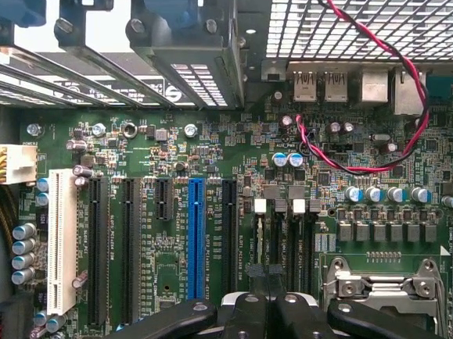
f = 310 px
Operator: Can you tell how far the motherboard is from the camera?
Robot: The motherboard sits about 187 mm away.
